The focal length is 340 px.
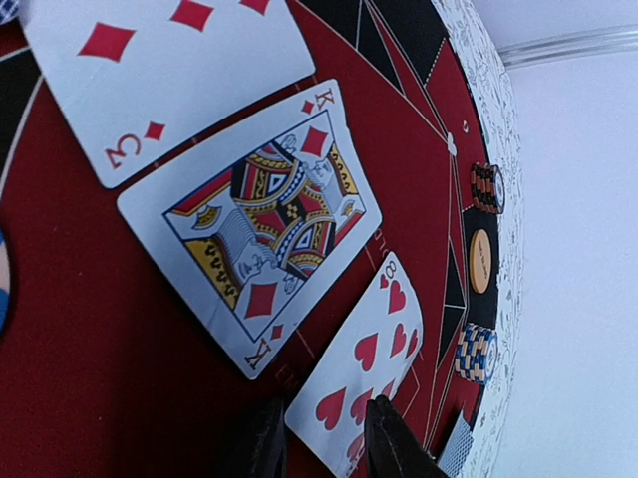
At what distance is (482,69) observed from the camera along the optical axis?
323mm

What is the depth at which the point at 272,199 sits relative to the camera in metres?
0.097

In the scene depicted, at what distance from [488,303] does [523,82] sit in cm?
43.3

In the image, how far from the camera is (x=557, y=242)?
1.292 ft

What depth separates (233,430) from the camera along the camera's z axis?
8.4 cm

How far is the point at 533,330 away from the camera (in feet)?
1.277

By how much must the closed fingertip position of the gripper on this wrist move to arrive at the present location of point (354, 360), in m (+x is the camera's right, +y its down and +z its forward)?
(0.011, -0.006, 0.028)

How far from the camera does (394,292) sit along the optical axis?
0.144 m

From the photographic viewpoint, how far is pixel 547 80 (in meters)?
0.437

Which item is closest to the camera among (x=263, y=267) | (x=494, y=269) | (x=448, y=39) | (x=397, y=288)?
(x=263, y=267)

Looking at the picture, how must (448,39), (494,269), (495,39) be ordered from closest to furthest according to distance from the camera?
(448,39) → (494,269) → (495,39)

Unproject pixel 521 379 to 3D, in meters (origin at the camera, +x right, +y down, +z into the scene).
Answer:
(0.275, 0.195, 0.380)

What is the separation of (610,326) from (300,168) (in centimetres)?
45.5

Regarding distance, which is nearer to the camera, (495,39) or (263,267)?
(263,267)

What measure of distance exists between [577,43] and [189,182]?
2.053 feet

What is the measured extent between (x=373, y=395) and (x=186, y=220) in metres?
0.102

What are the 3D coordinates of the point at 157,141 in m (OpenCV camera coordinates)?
(-0.038, -0.022, 0.072)

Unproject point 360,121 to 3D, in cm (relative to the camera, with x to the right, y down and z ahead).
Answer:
(1.6, -4.7, 13.3)

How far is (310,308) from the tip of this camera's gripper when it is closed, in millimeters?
33

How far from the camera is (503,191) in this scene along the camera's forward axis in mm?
252

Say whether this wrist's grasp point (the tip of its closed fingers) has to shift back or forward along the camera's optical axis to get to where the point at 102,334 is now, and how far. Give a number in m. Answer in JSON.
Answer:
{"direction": "back", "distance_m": 0.032}

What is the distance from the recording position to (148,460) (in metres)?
0.065

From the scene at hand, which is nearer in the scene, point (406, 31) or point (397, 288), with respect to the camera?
point (397, 288)

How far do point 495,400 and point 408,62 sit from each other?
0.355m

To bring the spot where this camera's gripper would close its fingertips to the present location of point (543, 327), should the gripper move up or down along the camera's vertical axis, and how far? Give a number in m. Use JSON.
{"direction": "down", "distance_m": 0.069}

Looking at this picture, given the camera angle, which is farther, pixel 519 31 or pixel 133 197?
pixel 519 31
